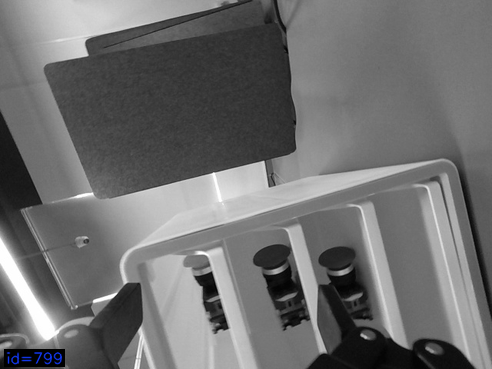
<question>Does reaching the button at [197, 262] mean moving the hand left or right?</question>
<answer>left</answer>
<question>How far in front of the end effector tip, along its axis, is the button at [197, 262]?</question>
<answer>11.4 cm</answer>
